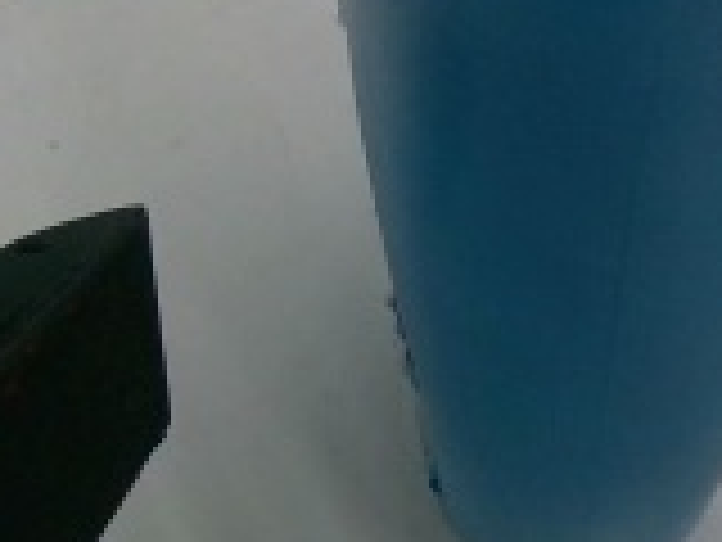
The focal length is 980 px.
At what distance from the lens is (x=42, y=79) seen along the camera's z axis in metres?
0.222

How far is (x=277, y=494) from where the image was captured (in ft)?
0.563

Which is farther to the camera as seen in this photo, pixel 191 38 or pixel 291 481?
pixel 191 38

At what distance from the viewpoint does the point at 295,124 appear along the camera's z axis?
20.6 cm

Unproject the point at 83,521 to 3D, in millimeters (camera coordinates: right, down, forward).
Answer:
(-22, 20, 88)

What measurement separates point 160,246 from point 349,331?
42 mm

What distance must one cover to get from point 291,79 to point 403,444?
0.276 ft

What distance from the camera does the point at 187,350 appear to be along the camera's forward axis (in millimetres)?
186

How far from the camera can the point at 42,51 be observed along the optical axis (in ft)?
0.740

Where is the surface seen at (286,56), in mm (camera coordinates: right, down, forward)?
(-15, -47, 215)

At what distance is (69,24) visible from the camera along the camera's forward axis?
0.229m

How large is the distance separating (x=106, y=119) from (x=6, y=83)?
26mm

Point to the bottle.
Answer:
(624, 169)

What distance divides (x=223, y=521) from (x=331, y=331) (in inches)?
1.45

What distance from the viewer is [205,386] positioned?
18.3 cm

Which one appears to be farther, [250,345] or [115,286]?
[250,345]

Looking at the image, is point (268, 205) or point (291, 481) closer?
point (291, 481)

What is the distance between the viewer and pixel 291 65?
0.702 ft
